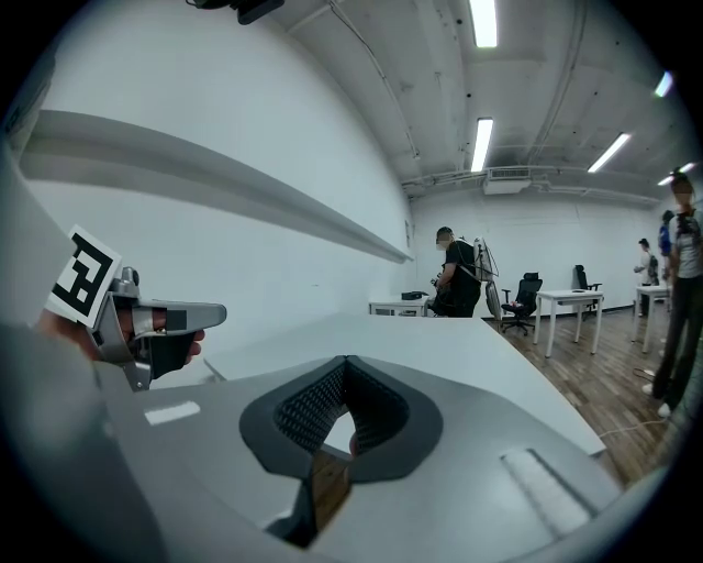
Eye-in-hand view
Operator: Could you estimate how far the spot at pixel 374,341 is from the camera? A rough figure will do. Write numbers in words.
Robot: Sixty-seven centimetres.
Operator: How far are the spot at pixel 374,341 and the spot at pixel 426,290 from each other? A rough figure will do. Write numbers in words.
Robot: Three hundred twenty-eight centimetres.
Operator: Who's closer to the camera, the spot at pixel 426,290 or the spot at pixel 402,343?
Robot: The spot at pixel 402,343.
